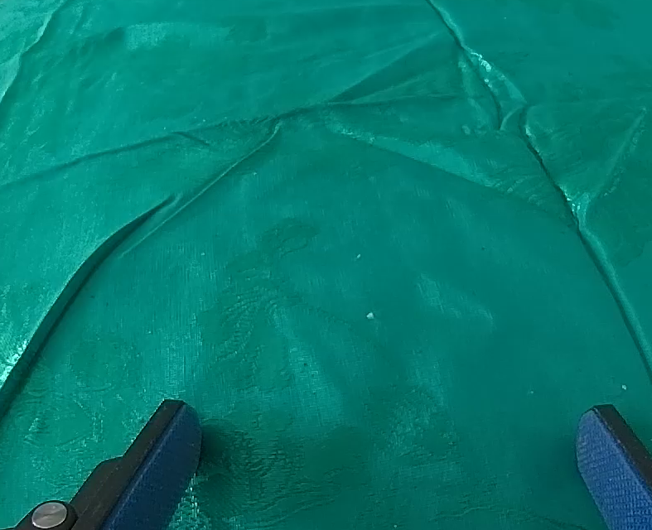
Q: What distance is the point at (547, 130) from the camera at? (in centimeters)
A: ~17.7 centimeters
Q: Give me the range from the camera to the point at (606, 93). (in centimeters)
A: ~19.0 centimeters
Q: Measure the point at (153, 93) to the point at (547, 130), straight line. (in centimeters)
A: ~17.0 centimeters
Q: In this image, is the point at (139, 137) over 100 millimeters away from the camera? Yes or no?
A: yes
